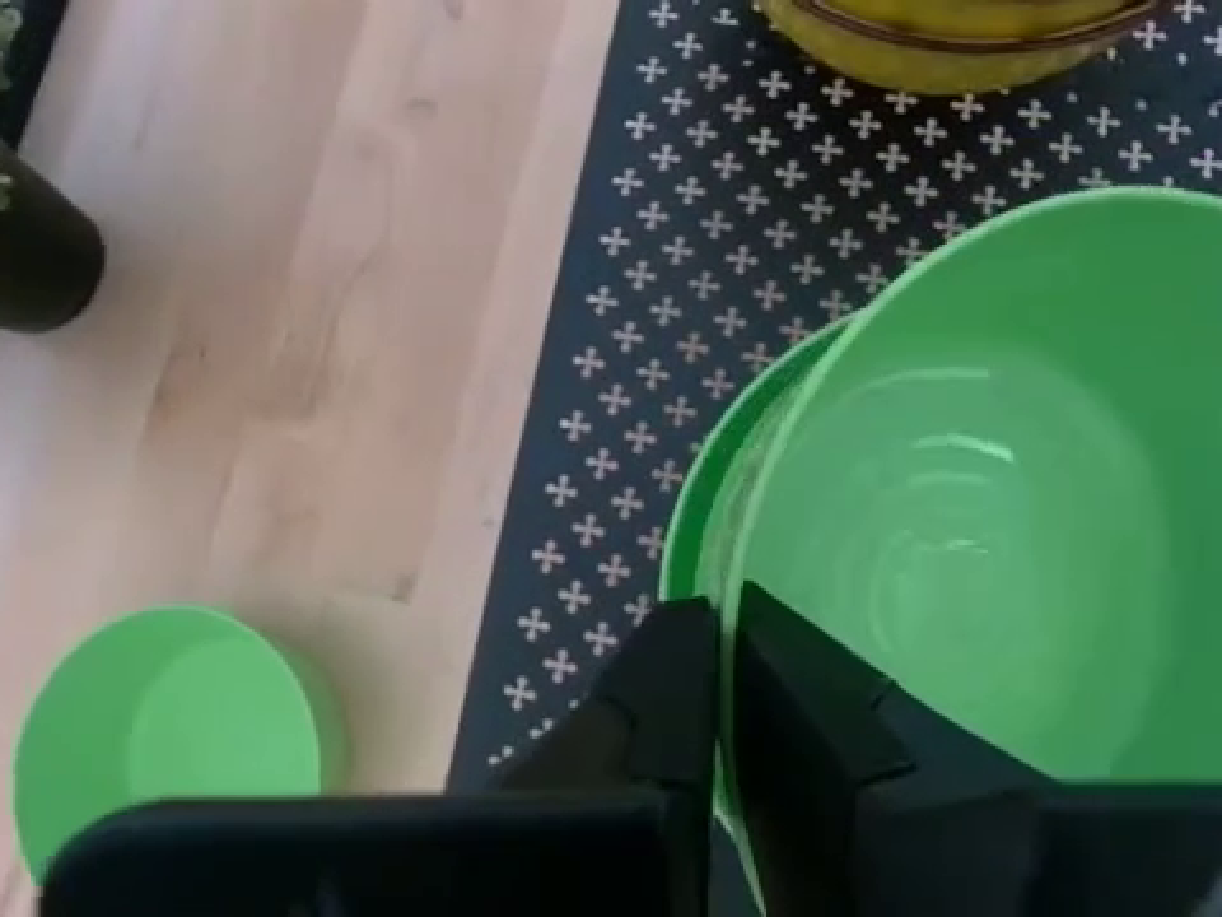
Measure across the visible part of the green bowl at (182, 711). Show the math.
Actual size: about 12.8 cm
Opposite edges: (15, 769), (314, 676)
Size in the image = sqrt((314 - 15)^2 + (769 - 676)^2) = 313 px
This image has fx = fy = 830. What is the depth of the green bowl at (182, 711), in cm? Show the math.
Depth = focal length * actual size / size in the image = 830 * 12.8 / 313 = 33.9 cm
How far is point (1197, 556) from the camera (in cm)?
15.3
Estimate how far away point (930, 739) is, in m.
0.063
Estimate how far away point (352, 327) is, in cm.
37.1
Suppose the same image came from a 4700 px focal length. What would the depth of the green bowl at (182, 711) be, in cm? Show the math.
Depth = focal length * actual size / size in the image = 4700 * 12.8 / 313 = 192.2 cm
